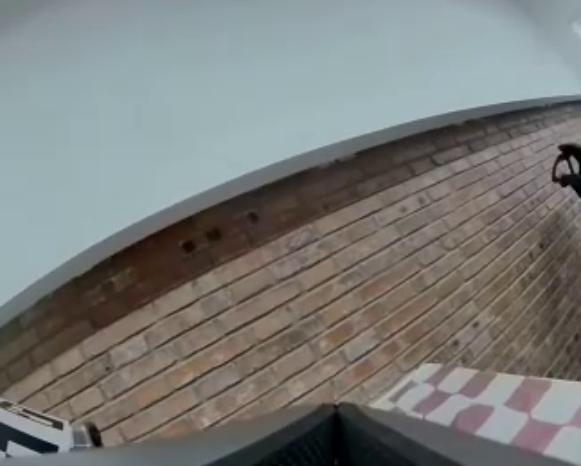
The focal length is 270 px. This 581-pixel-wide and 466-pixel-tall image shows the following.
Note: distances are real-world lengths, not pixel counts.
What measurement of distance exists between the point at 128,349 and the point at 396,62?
4.123ft

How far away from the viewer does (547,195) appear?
3.218 feet

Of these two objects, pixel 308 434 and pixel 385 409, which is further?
pixel 385 409

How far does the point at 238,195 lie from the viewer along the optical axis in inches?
31.52

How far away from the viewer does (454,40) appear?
3.453 feet

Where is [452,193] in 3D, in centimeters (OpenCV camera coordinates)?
(58.5, -16.2, 89.0)

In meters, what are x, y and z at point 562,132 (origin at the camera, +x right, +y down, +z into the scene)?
(1.709, -0.747, 1.216)

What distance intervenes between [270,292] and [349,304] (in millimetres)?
220

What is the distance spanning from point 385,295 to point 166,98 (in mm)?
840

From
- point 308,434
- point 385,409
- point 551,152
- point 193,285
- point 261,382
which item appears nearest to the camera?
point 308,434

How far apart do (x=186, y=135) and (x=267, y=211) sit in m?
0.294

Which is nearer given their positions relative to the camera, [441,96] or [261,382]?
[261,382]

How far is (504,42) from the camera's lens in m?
1.188

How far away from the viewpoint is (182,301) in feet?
2.252

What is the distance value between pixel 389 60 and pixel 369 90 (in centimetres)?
22.3

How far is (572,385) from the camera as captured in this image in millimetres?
233

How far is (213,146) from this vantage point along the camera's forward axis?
0.691 metres

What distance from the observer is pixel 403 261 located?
2.550ft

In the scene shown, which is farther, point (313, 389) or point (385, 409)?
point (313, 389)

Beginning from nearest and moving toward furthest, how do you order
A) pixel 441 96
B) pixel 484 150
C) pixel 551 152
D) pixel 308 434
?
pixel 308 434, pixel 441 96, pixel 484 150, pixel 551 152

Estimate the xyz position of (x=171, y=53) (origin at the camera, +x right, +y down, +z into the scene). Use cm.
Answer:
(-39.1, -57.3, 80.0)

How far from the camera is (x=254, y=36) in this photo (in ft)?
2.809

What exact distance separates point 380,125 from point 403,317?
58.3 cm
